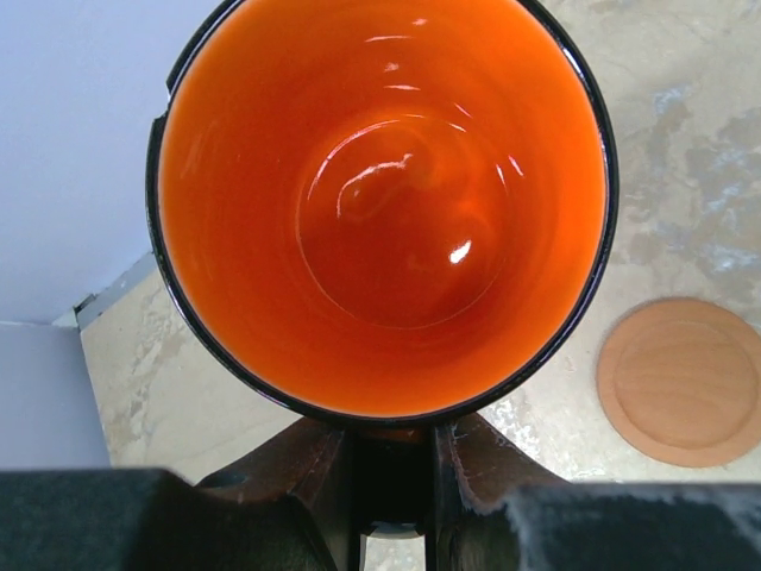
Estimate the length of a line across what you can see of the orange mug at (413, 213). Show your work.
True size ~ 8.6 cm
Opposite edges: (149, 213), (615, 213)
Apparent size = 615 - 149 = 466 px
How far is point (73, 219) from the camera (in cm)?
42.9
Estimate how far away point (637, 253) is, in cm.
29.7
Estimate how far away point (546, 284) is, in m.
0.107
